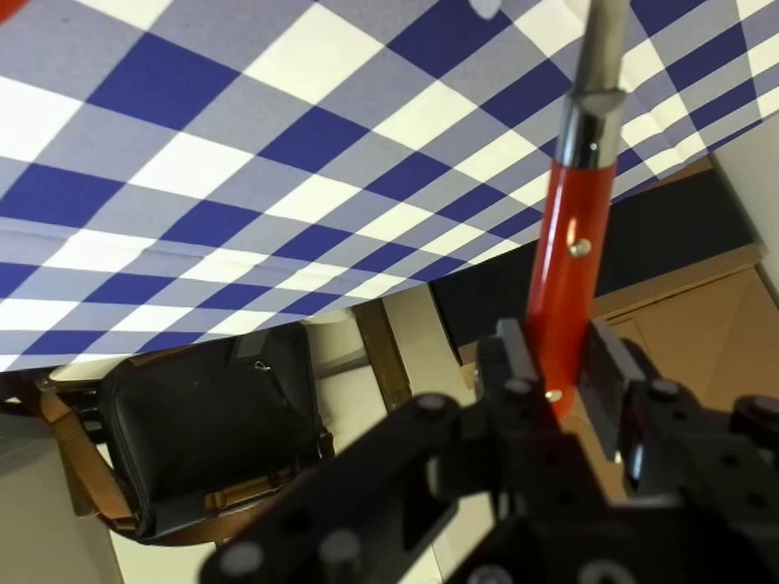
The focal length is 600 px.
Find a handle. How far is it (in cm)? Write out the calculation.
Pixel: (567, 262)
Edges: (532, 281), (593, 292)
Size in the image = sqrt((593 - 532)**2 + (292 - 281)**2) = 62 px
Actual size ~ 1.5 cm
Depth = focal length * actual size / size in the image = 600 * 1.5 / 62 = 14.5 cm
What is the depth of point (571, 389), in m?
0.160
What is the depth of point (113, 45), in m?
0.211
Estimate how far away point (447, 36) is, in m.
0.262
